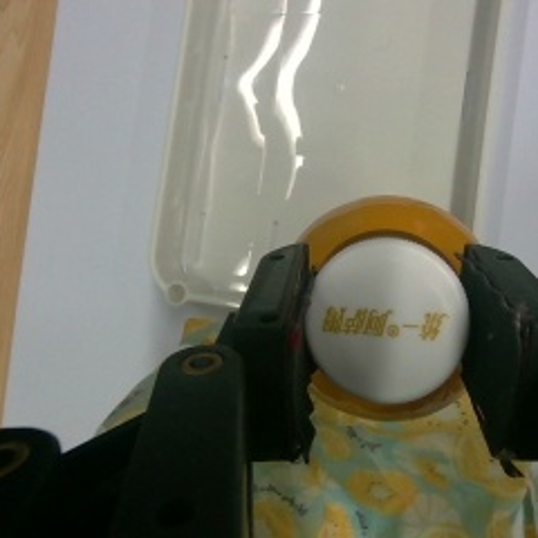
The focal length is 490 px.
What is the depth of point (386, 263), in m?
0.093
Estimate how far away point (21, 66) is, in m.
0.405
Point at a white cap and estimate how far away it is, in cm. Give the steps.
Pixel: (388, 310)
Opposite edges: (386, 238), (386, 402)
Apparent span = 402 − 238 = 164 px
Real span ≈ 3.2 cm
Distance from the camera = focal length × real span / apparent span = 490 × 3.2 / 164 = 9.6 cm
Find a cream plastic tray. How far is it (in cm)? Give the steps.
Pixel: (321, 106)
Opposite edges: (167, 153), (476, 153)
Apparent span = 476 − 167 = 309 px
Real span ≈ 20.6 cm
Distance from the camera = focal length × real span / apparent span = 490 × 20.6 / 309 = 32.7 cm
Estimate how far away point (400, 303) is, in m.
0.093
